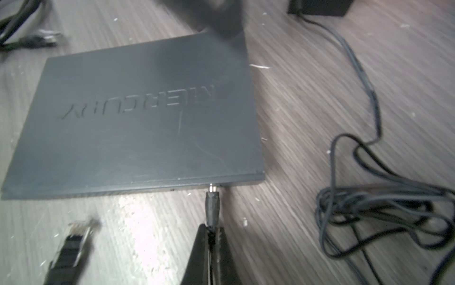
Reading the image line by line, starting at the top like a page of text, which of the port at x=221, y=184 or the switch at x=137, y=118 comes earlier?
the switch
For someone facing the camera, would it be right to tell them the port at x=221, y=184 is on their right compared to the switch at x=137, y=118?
no
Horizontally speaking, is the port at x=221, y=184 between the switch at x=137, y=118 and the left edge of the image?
no
